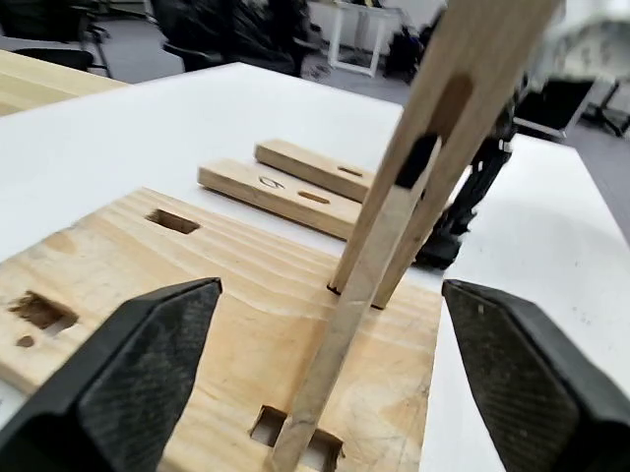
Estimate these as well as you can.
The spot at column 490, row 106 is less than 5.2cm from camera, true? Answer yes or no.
no
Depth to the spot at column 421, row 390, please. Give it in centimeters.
Approximately 14.7cm.
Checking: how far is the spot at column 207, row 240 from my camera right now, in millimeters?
Its depth is about 208mm.
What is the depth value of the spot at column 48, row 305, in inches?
Around 6.0in.
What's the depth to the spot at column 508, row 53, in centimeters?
About 10.2cm.
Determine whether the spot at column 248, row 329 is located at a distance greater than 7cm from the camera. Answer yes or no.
yes
